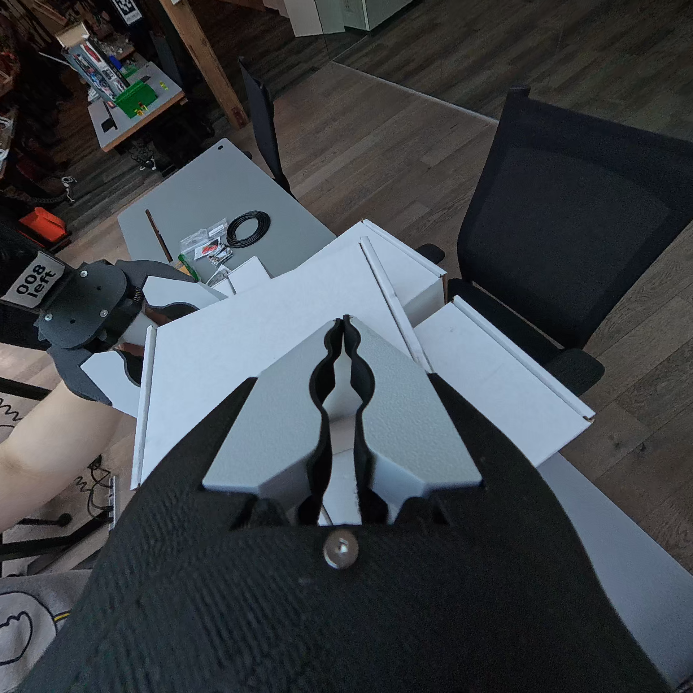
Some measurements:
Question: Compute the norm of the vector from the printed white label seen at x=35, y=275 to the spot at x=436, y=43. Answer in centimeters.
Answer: 425.2 centimeters.

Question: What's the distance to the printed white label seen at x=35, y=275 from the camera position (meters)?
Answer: 0.201 meters.

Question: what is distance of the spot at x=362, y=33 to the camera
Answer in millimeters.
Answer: 3556 millimeters.

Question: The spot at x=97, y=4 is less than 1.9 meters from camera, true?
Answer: No.

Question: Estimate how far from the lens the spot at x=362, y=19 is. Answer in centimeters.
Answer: 340.2 centimeters.

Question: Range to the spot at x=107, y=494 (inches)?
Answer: 69.4 inches.

